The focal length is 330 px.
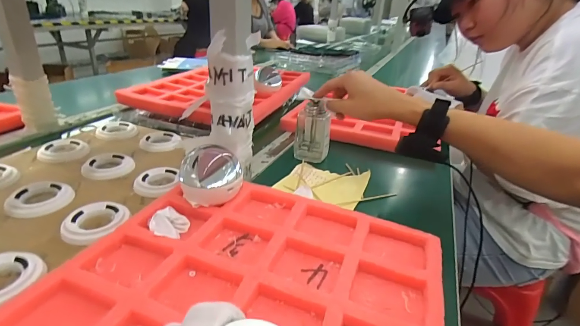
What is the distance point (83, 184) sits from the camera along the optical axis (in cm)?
46.0

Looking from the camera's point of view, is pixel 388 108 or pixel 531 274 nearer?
pixel 388 108

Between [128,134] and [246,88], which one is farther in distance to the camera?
[128,134]

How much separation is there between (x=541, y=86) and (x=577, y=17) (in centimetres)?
15.7

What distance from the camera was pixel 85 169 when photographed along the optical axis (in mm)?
488

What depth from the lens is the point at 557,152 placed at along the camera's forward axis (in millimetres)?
400

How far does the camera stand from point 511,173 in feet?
1.39

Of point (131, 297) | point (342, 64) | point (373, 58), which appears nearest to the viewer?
point (131, 297)

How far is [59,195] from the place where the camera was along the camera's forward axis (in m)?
0.42

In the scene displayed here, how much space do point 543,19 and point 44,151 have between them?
36.52 inches

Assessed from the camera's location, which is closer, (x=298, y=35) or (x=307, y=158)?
(x=307, y=158)

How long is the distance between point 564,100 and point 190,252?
0.63m

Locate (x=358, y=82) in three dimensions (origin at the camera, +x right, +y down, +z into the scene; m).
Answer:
(0.104, -0.122, 0.496)

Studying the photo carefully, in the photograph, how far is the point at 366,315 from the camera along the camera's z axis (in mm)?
275

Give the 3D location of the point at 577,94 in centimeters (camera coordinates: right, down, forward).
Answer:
(47.1, -11.3, 53.8)

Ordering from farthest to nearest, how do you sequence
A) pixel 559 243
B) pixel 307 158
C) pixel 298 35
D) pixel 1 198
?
pixel 298 35 → pixel 559 243 → pixel 307 158 → pixel 1 198

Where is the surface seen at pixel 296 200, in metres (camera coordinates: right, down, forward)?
(0.008, 0.048, 0.421)

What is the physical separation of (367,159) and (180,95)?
0.47m

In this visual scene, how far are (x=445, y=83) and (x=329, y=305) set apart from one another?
2.358ft

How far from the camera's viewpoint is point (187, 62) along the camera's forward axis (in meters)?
1.27

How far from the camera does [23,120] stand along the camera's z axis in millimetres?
626

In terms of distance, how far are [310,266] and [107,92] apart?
251.8 centimetres

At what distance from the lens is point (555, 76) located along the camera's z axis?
1.797 ft
